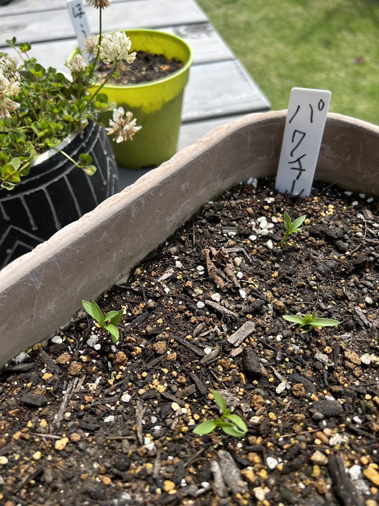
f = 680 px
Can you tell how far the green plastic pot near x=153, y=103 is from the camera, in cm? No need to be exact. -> 51 centimetres
